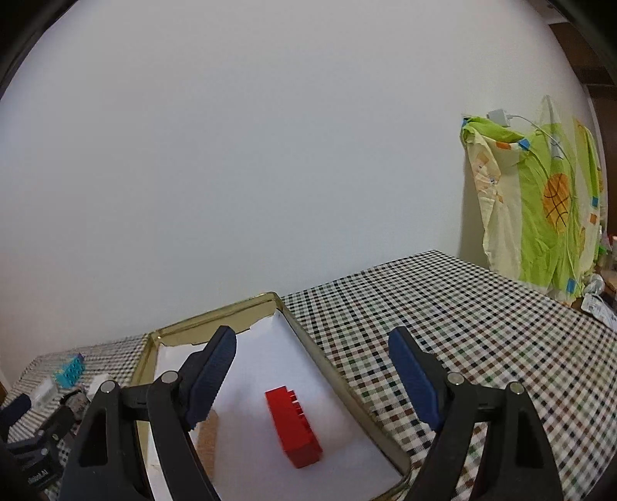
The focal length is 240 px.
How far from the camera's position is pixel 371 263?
1.445 ft

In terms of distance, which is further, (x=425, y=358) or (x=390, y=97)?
(x=390, y=97)

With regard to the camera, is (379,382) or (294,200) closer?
(379,382)

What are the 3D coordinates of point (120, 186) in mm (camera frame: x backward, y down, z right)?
(-285, -118, -313)

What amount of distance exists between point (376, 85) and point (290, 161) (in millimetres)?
219

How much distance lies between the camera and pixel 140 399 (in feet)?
0.187

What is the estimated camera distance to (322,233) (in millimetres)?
396

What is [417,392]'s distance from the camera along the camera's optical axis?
7.4cm

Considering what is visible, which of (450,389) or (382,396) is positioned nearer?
(450,389)

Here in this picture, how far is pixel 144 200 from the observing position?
305 mm

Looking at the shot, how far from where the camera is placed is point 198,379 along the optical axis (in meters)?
0.071

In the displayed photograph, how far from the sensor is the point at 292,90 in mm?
311

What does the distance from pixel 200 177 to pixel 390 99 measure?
357mm

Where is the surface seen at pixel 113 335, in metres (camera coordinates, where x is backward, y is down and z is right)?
(-0.336, 0.154, -0.399)

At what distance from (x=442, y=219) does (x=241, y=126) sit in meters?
0.423

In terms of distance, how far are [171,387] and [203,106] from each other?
0.377 m

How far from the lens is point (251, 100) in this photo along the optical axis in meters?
0.302
